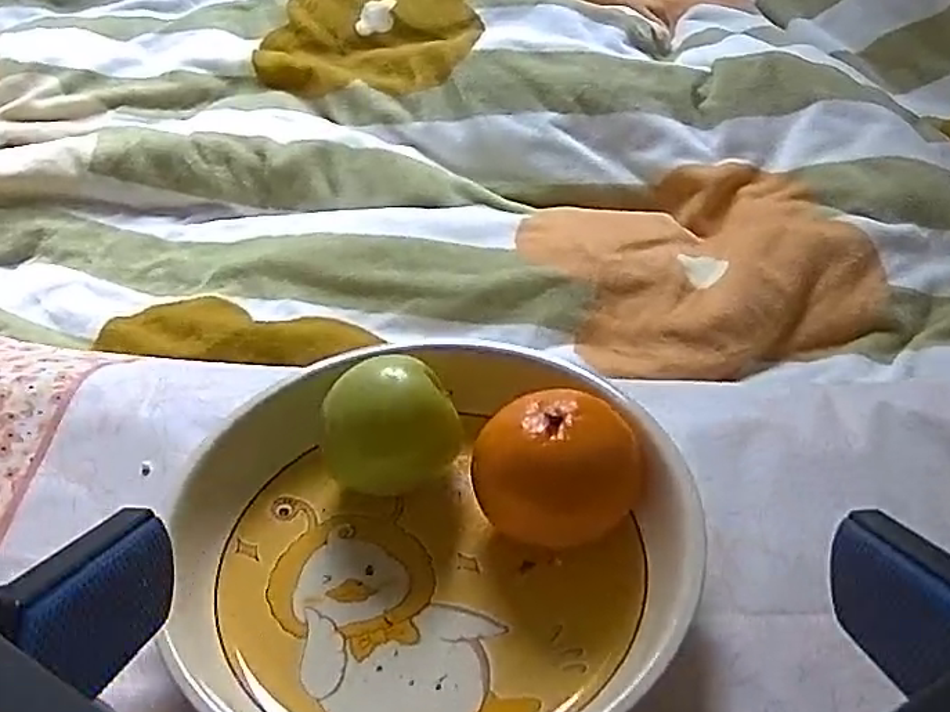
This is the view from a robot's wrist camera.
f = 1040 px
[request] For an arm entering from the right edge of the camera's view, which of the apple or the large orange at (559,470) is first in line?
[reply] the large orange
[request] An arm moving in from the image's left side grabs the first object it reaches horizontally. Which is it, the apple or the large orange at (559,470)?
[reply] the apple
